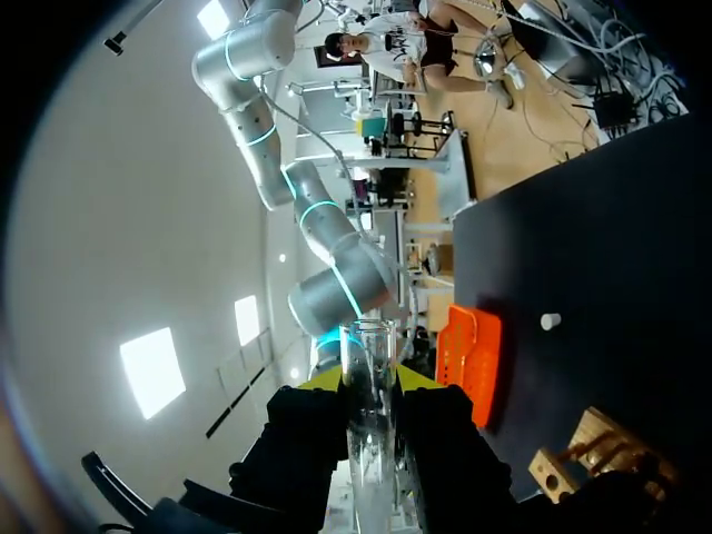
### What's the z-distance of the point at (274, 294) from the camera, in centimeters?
Roughly 382.6 cm.

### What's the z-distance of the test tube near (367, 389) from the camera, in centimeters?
Roughly 8.9 cm.

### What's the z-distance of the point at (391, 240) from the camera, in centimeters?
Roughly 205.2 cm.

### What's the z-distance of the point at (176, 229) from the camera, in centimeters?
Roughly 155.6 cm.

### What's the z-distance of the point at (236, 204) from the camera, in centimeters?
Roughly 268.3 cm.

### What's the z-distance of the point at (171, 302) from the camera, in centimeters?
Roughly 149.3 cm.

